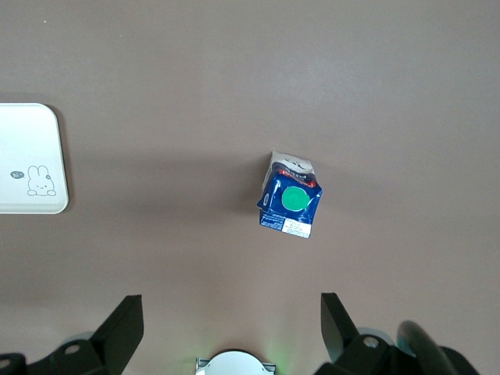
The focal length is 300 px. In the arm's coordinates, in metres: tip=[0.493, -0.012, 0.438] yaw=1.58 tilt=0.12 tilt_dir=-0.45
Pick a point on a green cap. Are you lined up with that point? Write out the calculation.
Green cap: at (294, 198)
Where the gripper would land: (256, 168)
Error right in the picture ~ 0.055 m
Error up in the picture ~ -0.008 m
Picture right, in the arm's axes = (cos(yaw), sin(yaw)) = (cos(1.58), sin(1.58)) = (-0.009, 1.000)
Picture up, in the arm's axes = (-sin(yaw), cos(yaw)) = (-1.000, -0.009)
Move = error right * picture right + error up * picture up = 0.055 * (-0.009, 1.000) + (-0.008) * (-1.000, -0.009) = (0.008, 0.055) m
Target = tip + move = (0.493, -0.012) + (0.008, 0.055) = (0.501, 0.043) m
Distance to move = sqrt(0.008**2 + 0.055**2) = 0.056 m
Lined up (within 0.02 m)? 0.056 >= 0.02, so no
